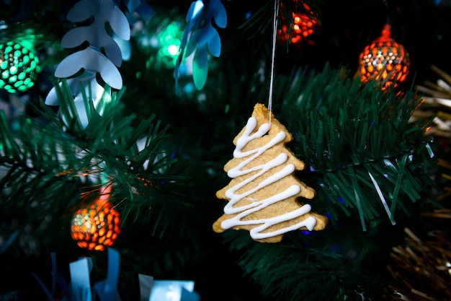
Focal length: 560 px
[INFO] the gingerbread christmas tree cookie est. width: 6.1 cm
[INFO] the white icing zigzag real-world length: 7.6 cm
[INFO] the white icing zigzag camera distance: 35.5 cm
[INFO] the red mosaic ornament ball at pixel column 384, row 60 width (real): 4.6 cm
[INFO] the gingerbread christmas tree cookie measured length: 8.7 cm
